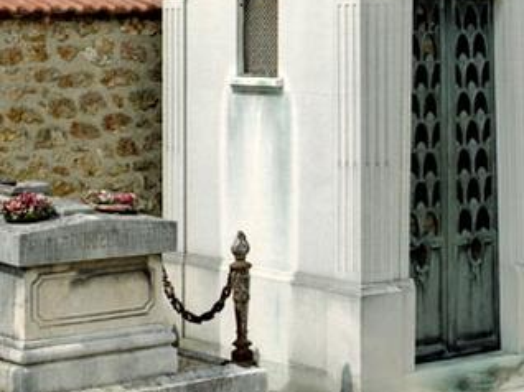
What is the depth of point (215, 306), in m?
8.312
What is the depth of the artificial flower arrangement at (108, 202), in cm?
793.8
